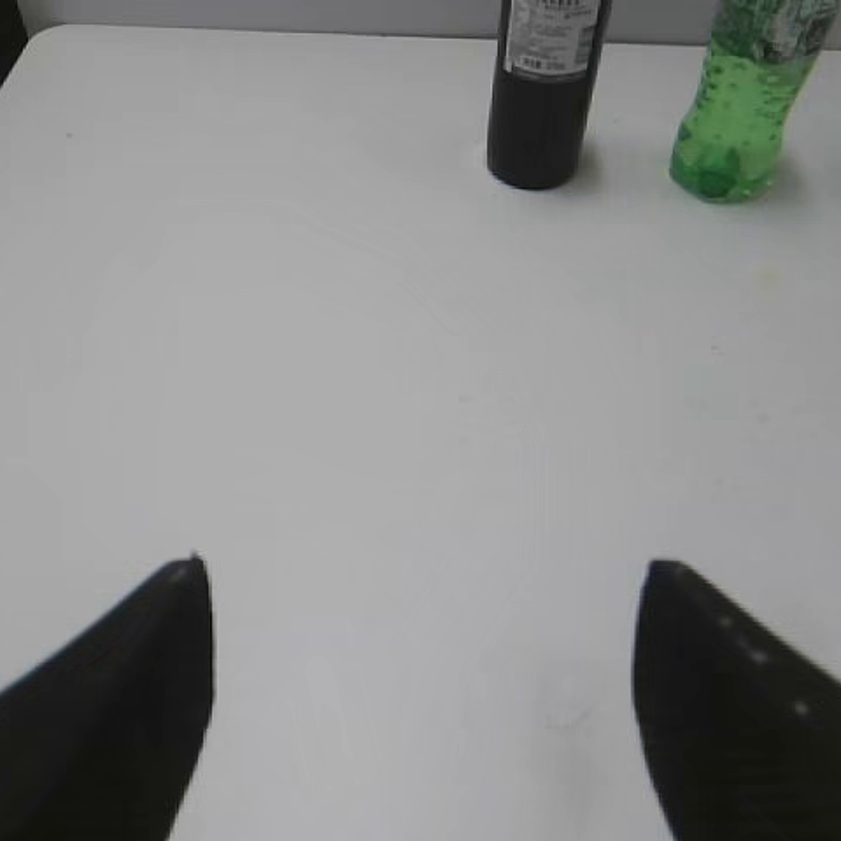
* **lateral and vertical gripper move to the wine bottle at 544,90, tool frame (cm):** right by 7.3; up by 5.9
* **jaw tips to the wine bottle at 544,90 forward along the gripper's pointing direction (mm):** 413
